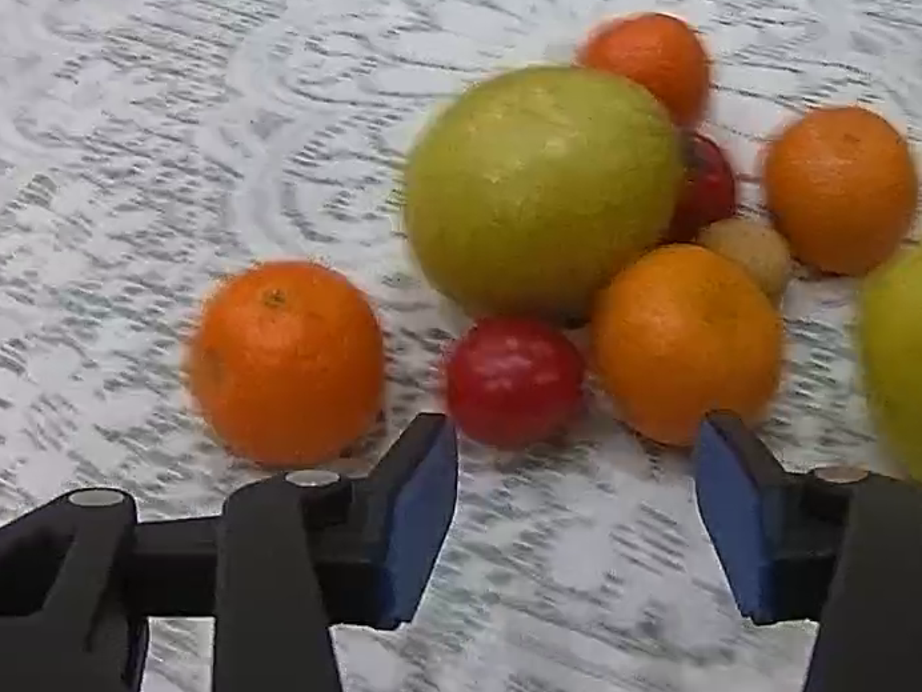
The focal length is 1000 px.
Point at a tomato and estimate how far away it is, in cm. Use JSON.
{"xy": [514, 379], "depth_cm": 21.7}
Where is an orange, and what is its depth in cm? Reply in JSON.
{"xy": [685, 343], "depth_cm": 21.1}
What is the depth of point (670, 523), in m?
0.21
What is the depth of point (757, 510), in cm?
11.6
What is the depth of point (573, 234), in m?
0.23
